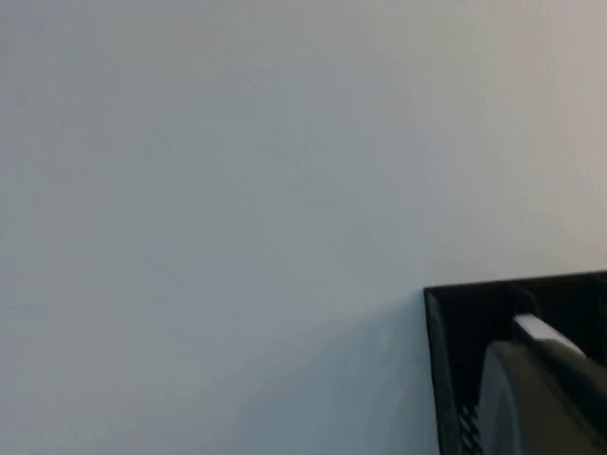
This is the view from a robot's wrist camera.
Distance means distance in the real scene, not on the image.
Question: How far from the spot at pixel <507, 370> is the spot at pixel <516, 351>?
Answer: The actual distance between the spot at pixel <516, 351> and the spot at pixel <507, 370> is close to 7 millimeters.

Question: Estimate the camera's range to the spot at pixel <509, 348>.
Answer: The spot at pixel <509, 348> lies at roughly 104 millimeters from the camera.

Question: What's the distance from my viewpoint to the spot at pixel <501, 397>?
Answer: The depth of the spot at pixel <501, 397> is 99 millimeters.

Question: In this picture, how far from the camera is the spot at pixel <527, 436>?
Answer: From the lens, the spot at pixel <527, 436> is about 77 millimeters away.

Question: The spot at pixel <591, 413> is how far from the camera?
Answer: The image puts the spot at pixel <591, 413> at a depth of 85 millimeters.

